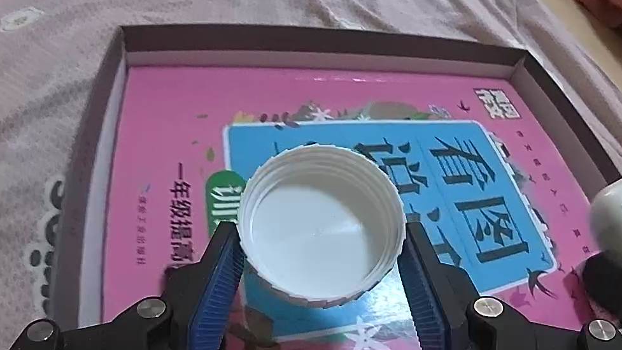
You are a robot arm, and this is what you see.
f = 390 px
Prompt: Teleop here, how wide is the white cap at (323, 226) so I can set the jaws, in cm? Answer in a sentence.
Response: The physical width of the white cap at (323, 226) comes out to 5.0 centimeters.

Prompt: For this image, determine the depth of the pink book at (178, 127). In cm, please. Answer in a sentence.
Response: The pink book at (178, 127) is at a depth of 19.7 centimeters.

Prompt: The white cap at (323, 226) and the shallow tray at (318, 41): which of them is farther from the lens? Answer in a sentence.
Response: Of the two, the white cap at (323, 226) and the shallow tray at (318, 41), the farther is the shallow tray.

